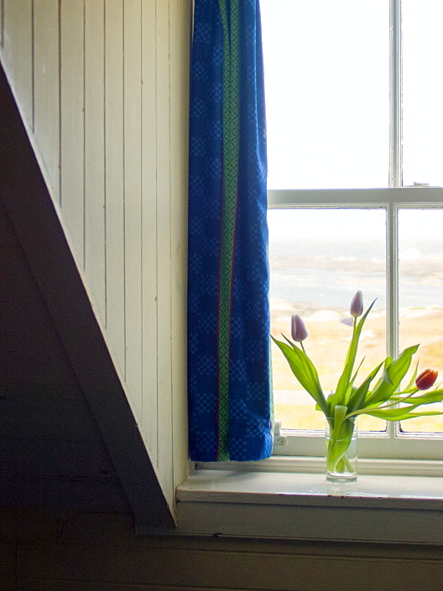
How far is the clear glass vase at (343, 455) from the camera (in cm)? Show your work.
Opposite edges: (347, 419), (347, 482)
Actual size ~ 16.5 cm
Size in pixels = 482 - 419 = 63 px
Focal length ~ 780 px
Depth = focal length * actual size / size in pixels = 780 * 16.5 / 63 = 204.3 cm
